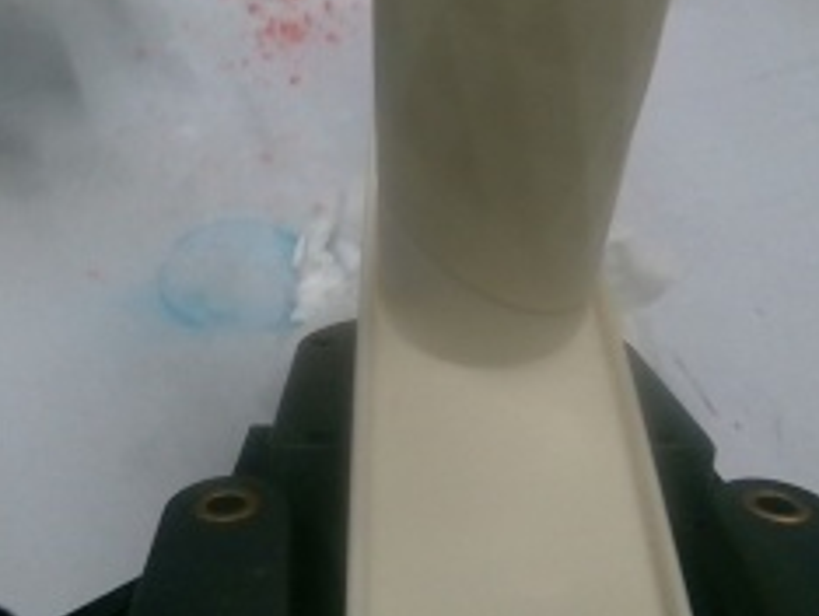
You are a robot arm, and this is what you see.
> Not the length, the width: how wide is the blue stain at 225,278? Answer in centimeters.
3.9 centimeters
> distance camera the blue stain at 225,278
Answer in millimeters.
222 millimeters
